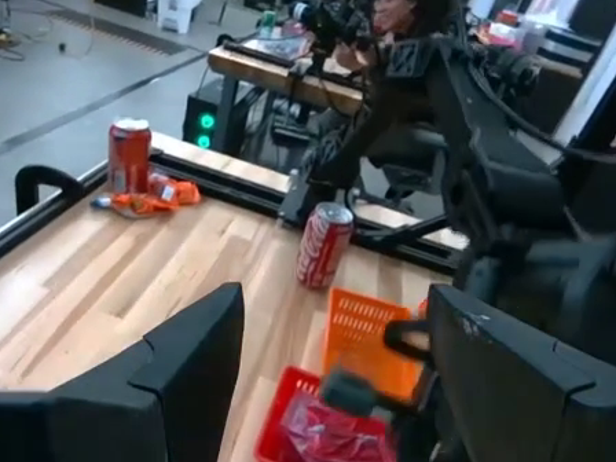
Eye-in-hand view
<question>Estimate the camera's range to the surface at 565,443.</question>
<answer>Around 6.1 cm.</answer>
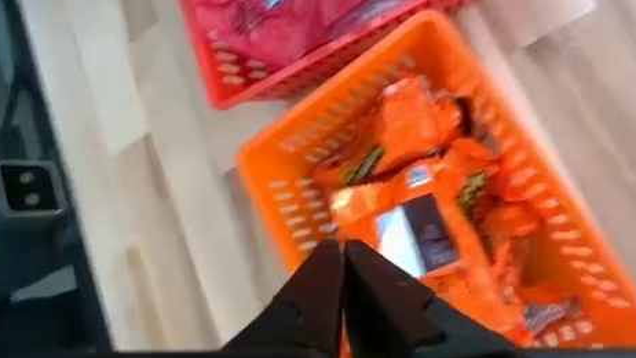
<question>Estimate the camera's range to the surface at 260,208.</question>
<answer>Around 21.1 cm.</answer>
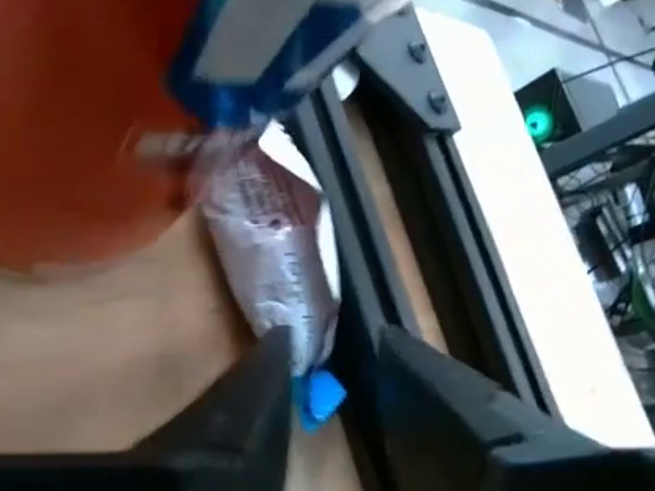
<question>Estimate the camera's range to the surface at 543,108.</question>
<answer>Around 152.4 cm.</answer>
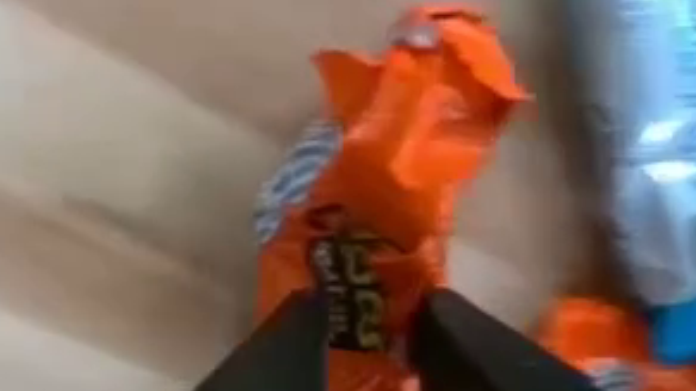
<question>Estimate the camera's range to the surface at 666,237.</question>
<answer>Around 13.1 cm.</answer>
